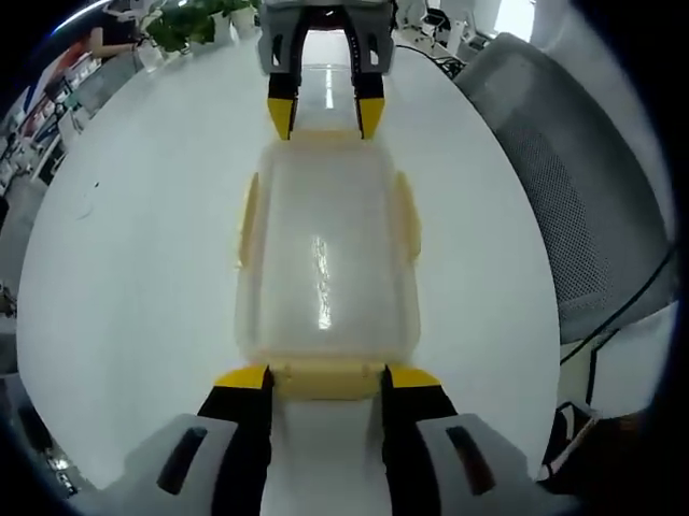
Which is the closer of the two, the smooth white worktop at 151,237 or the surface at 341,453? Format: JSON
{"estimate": "surface at 341,453"}
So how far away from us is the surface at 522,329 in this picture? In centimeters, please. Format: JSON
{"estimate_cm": 13.9}
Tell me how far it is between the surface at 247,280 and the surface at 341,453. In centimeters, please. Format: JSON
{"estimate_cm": 13.7}
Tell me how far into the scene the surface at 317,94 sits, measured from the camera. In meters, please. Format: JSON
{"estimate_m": 0.229}
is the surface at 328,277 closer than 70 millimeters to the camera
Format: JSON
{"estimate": false}
